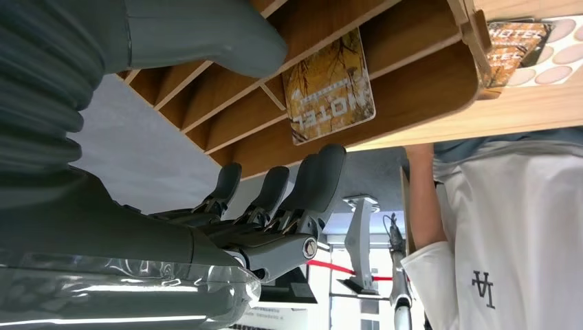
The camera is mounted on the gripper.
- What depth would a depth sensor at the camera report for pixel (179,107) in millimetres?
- 240 mm.
